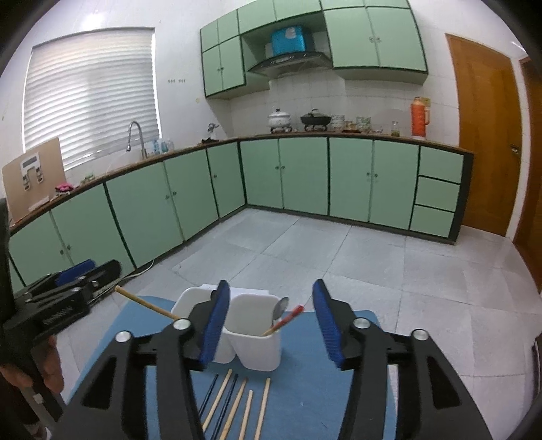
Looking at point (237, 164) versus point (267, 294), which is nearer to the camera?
point (267, 294)

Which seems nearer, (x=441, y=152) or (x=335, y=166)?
(x=441, y=152)

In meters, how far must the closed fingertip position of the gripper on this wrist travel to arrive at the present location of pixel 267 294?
0.157

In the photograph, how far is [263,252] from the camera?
4.889ft

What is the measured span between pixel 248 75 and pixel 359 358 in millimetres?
2325

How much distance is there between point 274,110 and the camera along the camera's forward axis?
2142 millimetres

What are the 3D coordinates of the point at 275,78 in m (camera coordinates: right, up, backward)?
(0.053, 1.744, -1.924)

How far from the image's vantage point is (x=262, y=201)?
216.8 centimetres

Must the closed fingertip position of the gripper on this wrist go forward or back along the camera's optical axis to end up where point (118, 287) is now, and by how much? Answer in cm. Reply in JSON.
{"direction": "forward", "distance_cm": 4.2}

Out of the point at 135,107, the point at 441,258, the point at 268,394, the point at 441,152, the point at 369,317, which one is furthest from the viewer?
the point at 135,107

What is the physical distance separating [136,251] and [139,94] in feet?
4.885

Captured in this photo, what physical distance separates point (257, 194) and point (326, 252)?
105.2 centimetres

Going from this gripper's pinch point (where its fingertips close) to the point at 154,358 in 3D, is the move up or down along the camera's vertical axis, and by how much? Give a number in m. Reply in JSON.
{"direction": "down", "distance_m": 0.017}

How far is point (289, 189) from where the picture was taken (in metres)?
1.919

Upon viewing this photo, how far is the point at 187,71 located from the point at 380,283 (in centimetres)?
272.1

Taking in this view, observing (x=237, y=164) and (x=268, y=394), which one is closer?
(x=268, y=394)

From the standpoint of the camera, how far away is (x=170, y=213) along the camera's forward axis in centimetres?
147.8

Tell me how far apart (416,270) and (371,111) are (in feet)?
4.905

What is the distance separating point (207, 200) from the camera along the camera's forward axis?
1.795 m

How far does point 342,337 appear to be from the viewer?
0.255 ft

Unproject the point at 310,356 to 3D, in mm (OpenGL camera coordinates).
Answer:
(64, -210, -295)

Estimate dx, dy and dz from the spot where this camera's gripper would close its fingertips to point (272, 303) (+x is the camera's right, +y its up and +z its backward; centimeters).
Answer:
(0.1, -6.3, -14.2)

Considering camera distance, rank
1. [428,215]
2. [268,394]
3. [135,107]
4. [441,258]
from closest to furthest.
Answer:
[268,394], [441,258], [428,215], [135,107]

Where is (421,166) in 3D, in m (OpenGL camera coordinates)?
(1.088, 0.464, -1.169)

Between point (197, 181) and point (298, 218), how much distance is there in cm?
97.5

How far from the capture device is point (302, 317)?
37.4 cm

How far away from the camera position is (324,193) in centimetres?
174.5
